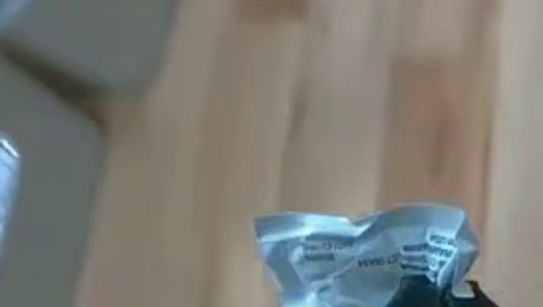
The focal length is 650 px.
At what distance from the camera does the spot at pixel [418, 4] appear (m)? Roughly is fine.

about 0.27 m

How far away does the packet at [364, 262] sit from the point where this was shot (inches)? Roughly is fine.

about 4 in

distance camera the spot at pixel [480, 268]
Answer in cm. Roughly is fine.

about 22 cm

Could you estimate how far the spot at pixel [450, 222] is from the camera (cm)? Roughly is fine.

about 10 cm

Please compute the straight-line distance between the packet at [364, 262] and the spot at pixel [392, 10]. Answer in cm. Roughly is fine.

about 18 cm

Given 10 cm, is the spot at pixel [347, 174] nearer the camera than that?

nope

